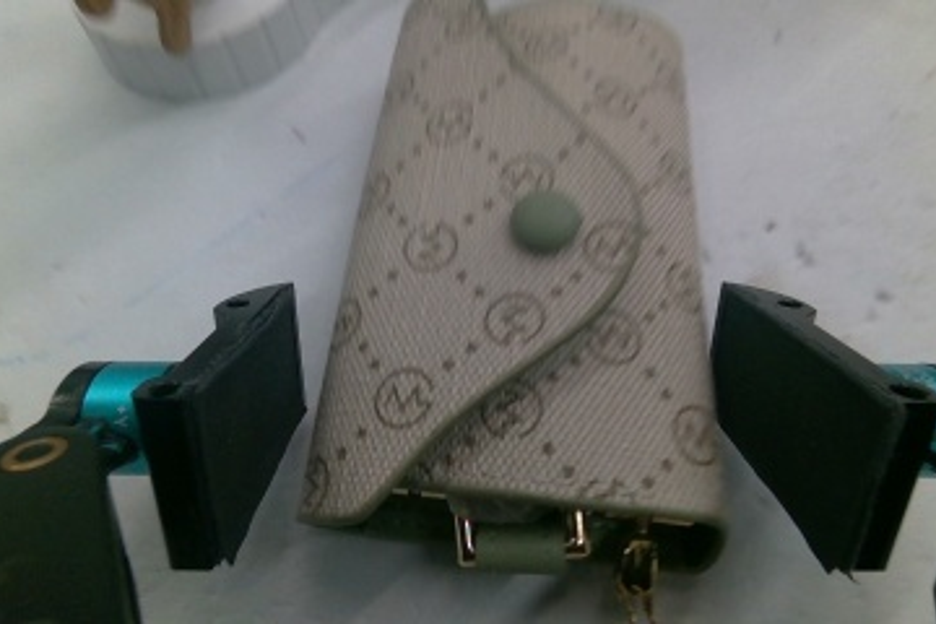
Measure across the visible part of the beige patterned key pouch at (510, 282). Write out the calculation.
Real size ≈ 5.6 cm
Endpoints: (353, 264), (701, 304)
Apparent size = √((701 - 353)² + (304 - 264)²) = 350 px
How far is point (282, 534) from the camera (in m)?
0.095
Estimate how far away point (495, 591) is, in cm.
9.0
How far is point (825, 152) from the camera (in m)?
0.129
